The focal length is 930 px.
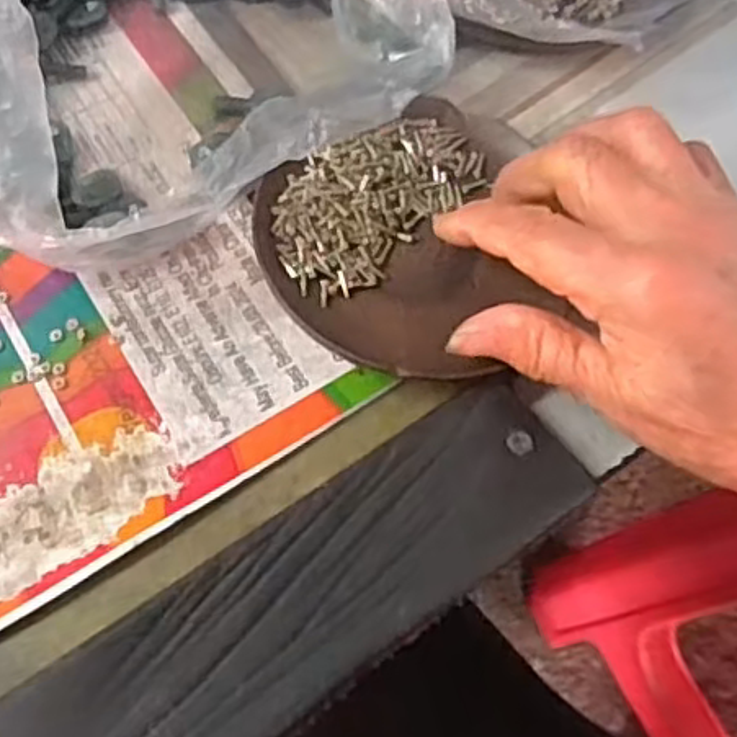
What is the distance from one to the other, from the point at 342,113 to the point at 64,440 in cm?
15.8

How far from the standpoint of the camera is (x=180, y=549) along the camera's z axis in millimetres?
296

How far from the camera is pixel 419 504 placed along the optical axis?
303 mm

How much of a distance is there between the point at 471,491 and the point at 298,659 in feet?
0.241

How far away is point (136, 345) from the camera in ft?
1.051

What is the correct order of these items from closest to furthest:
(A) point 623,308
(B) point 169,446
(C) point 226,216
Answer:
(A) point 623,308
(B) point 169,446
(C) point 226,216

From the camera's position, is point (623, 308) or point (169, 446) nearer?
point (623, 308)

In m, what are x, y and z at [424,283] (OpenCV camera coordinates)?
(0.019, -0.031, 0.337)

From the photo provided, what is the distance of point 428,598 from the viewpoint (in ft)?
0.961

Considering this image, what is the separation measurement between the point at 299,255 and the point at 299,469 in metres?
0.074

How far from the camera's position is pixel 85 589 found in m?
0.286

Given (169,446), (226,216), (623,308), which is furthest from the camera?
(226,216)

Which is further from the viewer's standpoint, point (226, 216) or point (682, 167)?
point (226, 216)

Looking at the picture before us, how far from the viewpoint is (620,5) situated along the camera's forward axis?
15.39 inches

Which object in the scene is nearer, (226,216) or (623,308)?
(623,308)

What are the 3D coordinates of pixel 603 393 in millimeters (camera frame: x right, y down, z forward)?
(69, 6, 297)

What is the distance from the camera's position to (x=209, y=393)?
316 mm

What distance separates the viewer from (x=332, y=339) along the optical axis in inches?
12.33

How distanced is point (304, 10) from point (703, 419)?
0.234 m

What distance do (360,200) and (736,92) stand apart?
17.4 cm

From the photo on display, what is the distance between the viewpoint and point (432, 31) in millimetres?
366

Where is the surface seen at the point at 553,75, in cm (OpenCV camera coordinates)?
(7.7, -12.3, 39.2)

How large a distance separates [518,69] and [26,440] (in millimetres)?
248
